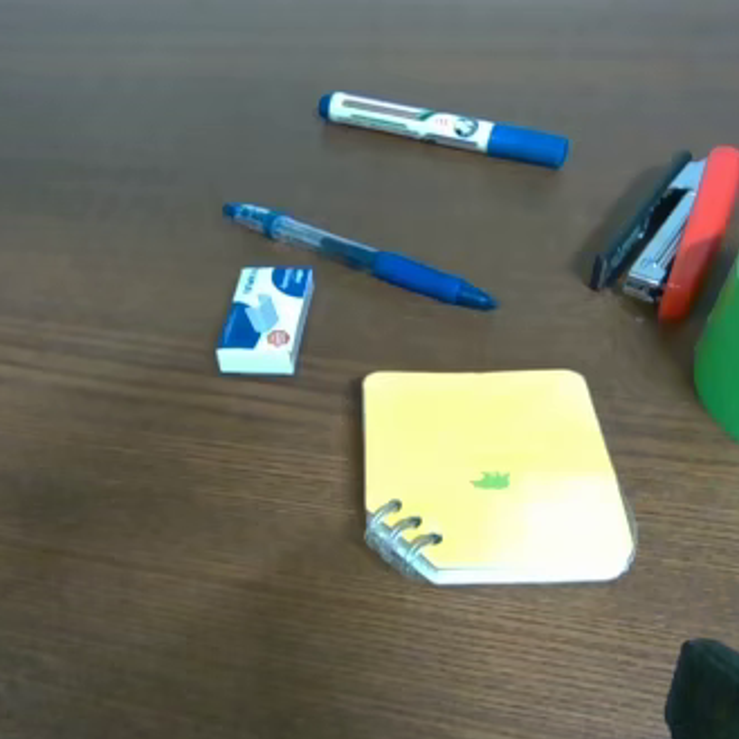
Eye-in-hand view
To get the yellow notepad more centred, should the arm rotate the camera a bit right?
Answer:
yes
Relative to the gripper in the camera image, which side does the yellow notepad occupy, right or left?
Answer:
right
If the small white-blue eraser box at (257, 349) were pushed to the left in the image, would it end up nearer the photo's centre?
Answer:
no
